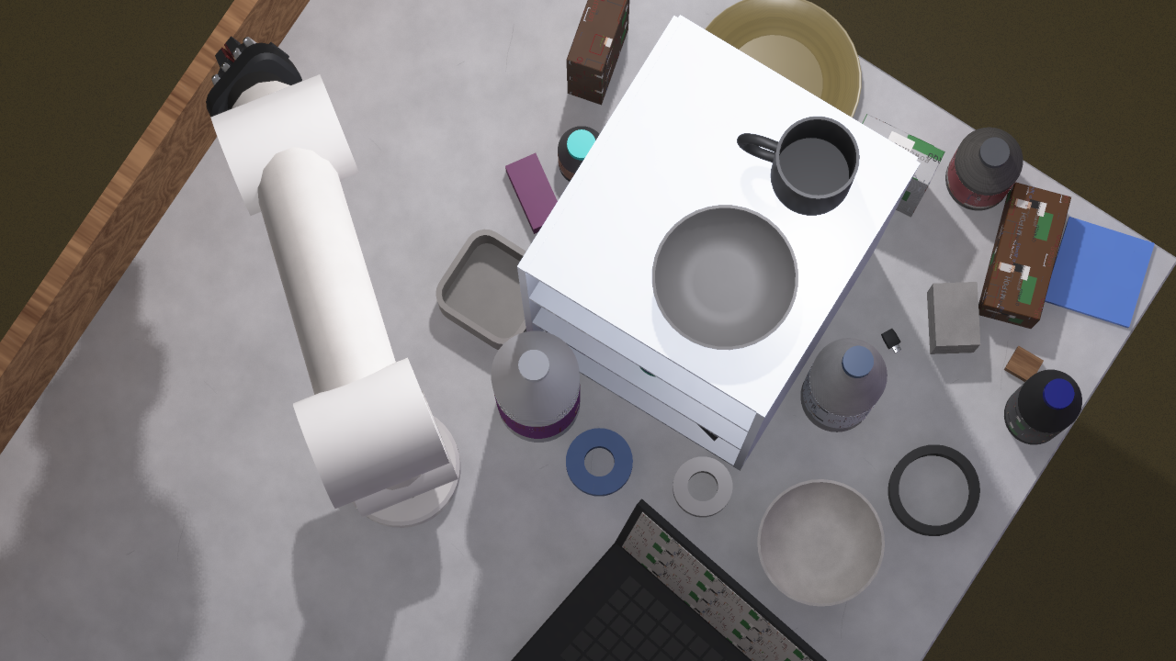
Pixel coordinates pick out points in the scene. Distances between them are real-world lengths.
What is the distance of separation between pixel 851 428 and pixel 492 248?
0.425m

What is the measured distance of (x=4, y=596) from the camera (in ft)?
11.681

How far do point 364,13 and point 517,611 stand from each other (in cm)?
66.4

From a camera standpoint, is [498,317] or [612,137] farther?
[498,317]

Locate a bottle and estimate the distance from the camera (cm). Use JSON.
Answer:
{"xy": [984, 169], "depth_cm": 348.4}

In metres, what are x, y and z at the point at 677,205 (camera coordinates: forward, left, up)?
(3.087, -0.082, 0.114)

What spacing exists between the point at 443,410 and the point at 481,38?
0.405 meters

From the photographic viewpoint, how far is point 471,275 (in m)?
3.602

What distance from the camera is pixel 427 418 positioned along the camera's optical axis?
9.264 ft

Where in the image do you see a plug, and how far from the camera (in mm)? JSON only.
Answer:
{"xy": [891, 340], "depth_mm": 3587}

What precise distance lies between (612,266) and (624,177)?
0.083 meters

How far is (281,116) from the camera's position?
298.8 centimetres

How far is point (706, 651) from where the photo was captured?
3540 millimetres

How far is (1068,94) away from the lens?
451.5 centimetres

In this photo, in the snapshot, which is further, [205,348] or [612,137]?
[205,348]

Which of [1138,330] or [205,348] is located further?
[1138,330]

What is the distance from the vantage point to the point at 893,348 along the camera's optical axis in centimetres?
358.9

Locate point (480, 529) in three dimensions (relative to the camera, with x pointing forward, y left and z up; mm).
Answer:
(3569, 114, -210)

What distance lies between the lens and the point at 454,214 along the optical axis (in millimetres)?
3614
